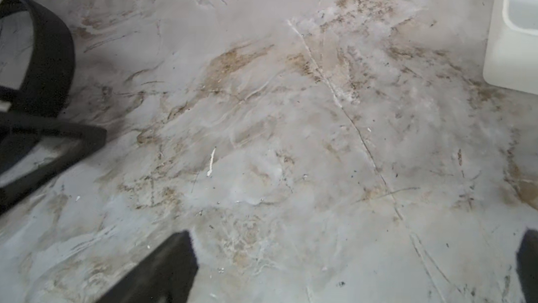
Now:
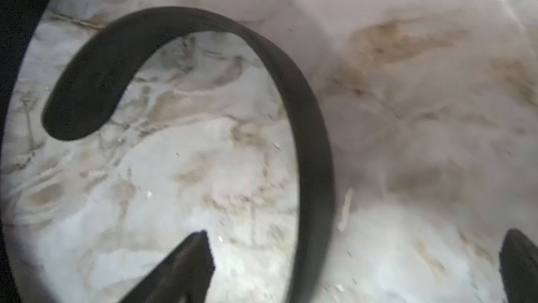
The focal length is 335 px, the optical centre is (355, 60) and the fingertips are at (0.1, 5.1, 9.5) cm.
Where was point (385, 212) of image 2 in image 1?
[234, 156]
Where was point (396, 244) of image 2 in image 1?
[241, 172]
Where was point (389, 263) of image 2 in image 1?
[237, 184]
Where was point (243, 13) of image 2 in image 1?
[144, 64]
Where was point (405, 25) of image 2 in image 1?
[240, 49]
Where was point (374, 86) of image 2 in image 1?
[225, 87]
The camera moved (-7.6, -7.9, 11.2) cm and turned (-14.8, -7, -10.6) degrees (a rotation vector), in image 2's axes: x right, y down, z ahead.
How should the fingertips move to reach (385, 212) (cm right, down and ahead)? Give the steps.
Same point in image 1: (234, 156)
Lens distortion: small
Without the rotation = (234, 156) rotated by (14.8, 7, 10.6) degrees = (275, 47)
Disparity in y = 47 - 212 = -165 px
Pixels from centre = 47 - 60 = -13 px
Depth = (focal length × move down - pixels from centre × move ahead) / disparity = (335 × (-7.9) - (-13) × 11.2) / (-165) = (-2646.5 - (-145.6)) / (-165) = -2500.9 / (-165) = 15.2 cm
Right of the camera ≈ 1.4 cm
Down from the camera ≈ 6.4 cm
Offset = (right, down, depth) - fingertips = (1.4, 6.4, 15.2) - (0.1, 5.1, 9.5) = (1.3, 1.3, 5.7) cm
Is that point where the fingertips would close? no
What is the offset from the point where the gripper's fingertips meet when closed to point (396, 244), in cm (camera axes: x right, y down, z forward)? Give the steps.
Same point in image 1: (241, 172)
Lens distortion: small
Without the rotation = (241, 172) rotated by (14.8, 7, 10.6) degrees = (279, 63)
Disparity in y = 63 - 244 = -181 px
Pixels from centre = 63 - 60 = 3 px
Depth = (focal length × move down - pixels from centre × move ahead) / disparity = (335 × (-7.9) - 3 × 11.2) / (-181) = (-2646.5 - 33.6) / (-181) = -2680.1 / (-181) = 14.8 cm
Right of the camera ≈ 1.8 cm
Down from the camera ≈ 7.6 cm
Offset = (right, down, depth) - fingertips = (1.8, 7.6, 14.8) - (0.1, 5.1, 9.5) = (1.7, 2.5, 5.3) cm
Is that point where the fingertips would close? no
